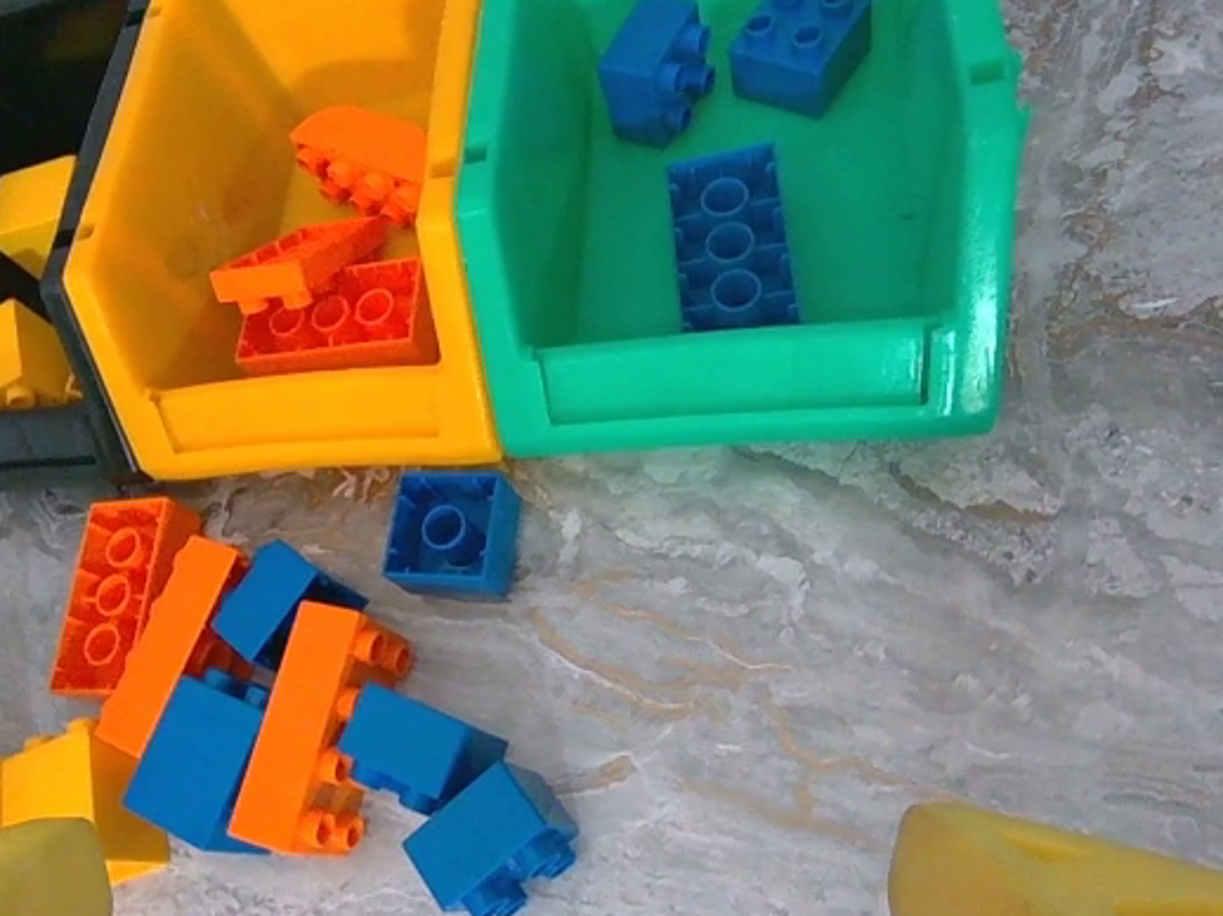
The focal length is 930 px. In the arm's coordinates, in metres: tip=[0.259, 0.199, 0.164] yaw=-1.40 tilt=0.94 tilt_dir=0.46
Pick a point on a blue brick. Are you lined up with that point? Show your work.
Blue brick: at (803, 41)
Where the gripper would land if lowered straight down: (729, 903)
Offset right in the image ≈ 0.058 m
Offset up in the image ≈ 0.236 m
Image right, in the arm's axes = (cos(yaw), sin(yaw)) = (cos(-1.40), sin(-1.40)) = (0.170, -0.985)
Image up, in the arm's axes = (-sin(yaw), cos(yaw)) = (0.985, 0.170)
Move = offset right * image right + offset up * image up = 0.058 * (0.170, -0.985) + 0.236 * (0.985, 0.170) = (0.242, -0.017) m
Target = tip + move = (0.259, 0.199) + (0.242, -0.017) = (0.501, 0.182) m
Distance to move = sqrt(0.242^2 + (-0.017)^2) = 0.243 m
Lined up (within 0.02 m)? 0.243 >= 0.02, so no
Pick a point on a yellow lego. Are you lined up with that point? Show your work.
Yellow lego: at (31, 194)
Where the gripper would land if lowered straight down: (729, 903)
Offset right in the image ≈ -0.227 m
Offset up in the image ≈ 0.261 m
Image right, in the arm's axes = (cos(yaw), sin(yaw)) = (cos(-1.40), sin(-1.40)) = (0.170, -0.985)
Image up, in the arm's axes = (-sin(yaw), cos(yaw)) = (0.985, 0.170)
Move = offset right * image right + offset up * image up = -0.227 * (0.170, -0.985) + 0.261 * (0.985, 0.170) = (0.218, 0.268) m
Target = tip + move = (0.259, 0.199) + (0.218, 0.268) = (0.477, 0.467) m
Distance to move = sqrt(0.218^2 + 0.268^2) = 0.345 m
Lined up (within 0.02 m)? 0.345 >= 0.02, so no
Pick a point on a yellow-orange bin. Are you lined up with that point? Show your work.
Yellow-orange bin: at (263, 34)
Where the gripper would land if lowered straight down: (729, 903)
Offset right in the image ≈ -0.118 m
Offset up in the image ≈ 0.291 m
Image right, in the arm's axes = (cos(yaw), sin(yaw)) = (cos(-1.40), sin(-1.40)) = (0.170, -0.985)
Image up, in the arm's axes = (-sin(yaw), cos(yaw)) = (0.985, 0.170)
Move = offset right * image right + offset up * image up = -0.118 * (0.170, -0.985) + 0.291 * (0.985, 0.170) = (0.267, 0.166) m
Target = tip + move = (0.259, 0.199) + (0.267, 0.166) = (0.526, 0.365) m
Distance to move = sqrt(0.267^2 + 0.166^2) = 0.314 m
Lined up (within 0.02 m)? 0.314 >= 0.02, so no
